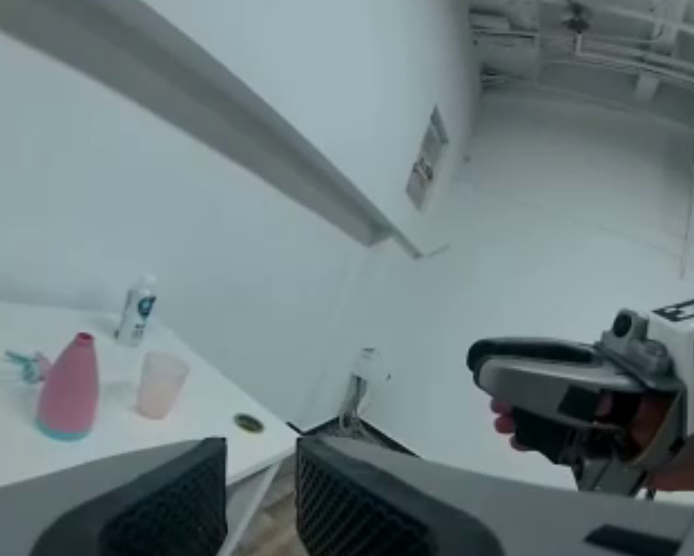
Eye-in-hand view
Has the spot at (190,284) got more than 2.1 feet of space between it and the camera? Yes.
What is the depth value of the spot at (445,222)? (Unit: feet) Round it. 9 feet.
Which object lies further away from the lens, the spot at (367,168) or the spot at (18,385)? The spot at (367,168).
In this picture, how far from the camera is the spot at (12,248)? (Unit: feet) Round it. 2 feet.
